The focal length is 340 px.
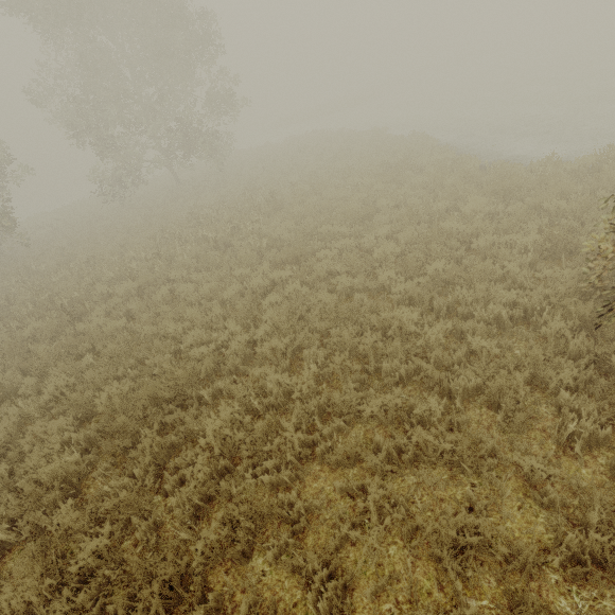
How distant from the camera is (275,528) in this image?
13.1 feet

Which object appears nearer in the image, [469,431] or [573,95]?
[469,431]

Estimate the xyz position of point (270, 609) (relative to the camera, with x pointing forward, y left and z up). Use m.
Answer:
(3.17, 0.35, -2.83)

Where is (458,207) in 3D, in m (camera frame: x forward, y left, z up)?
(9.90, -4.34, 2.89)

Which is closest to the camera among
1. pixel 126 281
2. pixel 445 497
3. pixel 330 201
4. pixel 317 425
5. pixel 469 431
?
pixel 445 497

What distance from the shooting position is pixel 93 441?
573cm

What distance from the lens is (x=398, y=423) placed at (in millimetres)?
4755

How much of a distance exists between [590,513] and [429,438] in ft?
4.80

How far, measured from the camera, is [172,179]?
2808cm

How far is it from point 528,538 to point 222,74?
26.3 meters

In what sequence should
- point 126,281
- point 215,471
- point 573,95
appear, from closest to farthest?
1. point 215,471
2. point 126,281
3. point 573,95

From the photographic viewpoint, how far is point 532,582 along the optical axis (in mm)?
3113

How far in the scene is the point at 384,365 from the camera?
5205mm

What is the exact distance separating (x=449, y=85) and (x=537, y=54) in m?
17.4

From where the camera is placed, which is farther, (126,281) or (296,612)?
(126,281)

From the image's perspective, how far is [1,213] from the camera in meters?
15.4

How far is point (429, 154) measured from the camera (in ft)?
47.9

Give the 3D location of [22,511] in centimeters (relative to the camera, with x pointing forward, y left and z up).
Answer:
(436, 375, -269)

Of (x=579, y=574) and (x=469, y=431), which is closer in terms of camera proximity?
(x=579, y=574)

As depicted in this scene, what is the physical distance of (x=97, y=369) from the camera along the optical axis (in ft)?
22.7

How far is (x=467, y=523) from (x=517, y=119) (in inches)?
837

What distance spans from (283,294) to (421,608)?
6046mm
